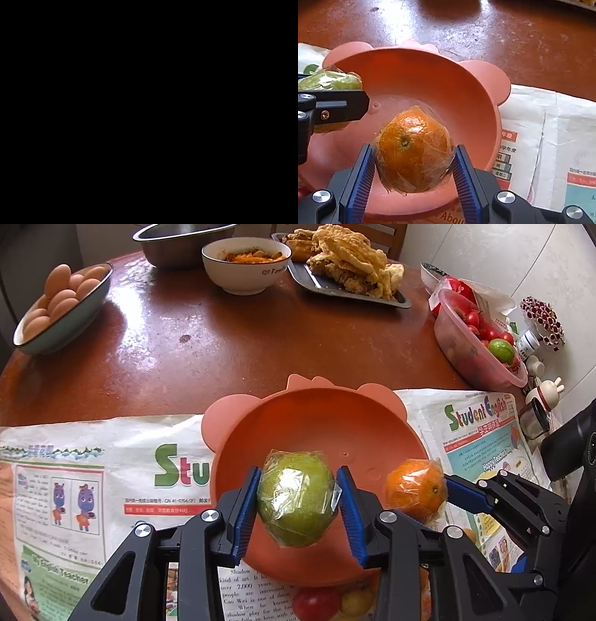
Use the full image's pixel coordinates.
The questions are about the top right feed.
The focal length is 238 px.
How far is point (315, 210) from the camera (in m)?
0.07
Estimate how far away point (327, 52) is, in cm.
24.1
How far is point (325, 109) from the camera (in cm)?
11.0
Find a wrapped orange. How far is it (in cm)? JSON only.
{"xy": [414, 149], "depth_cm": 9.4}
